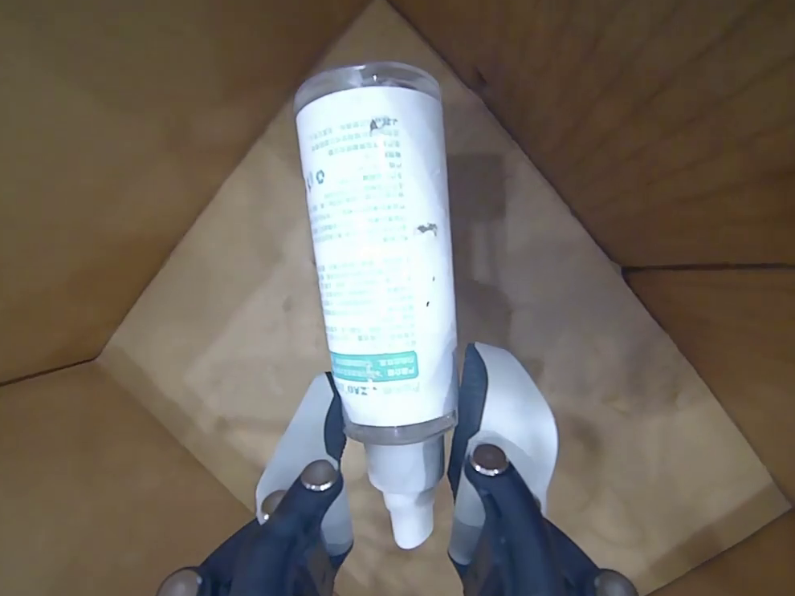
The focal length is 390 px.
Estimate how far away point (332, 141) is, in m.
0.086
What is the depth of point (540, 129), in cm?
12.8
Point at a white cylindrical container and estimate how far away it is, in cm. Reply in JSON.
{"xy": [372, 136], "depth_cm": 8.4}
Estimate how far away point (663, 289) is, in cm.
13.8
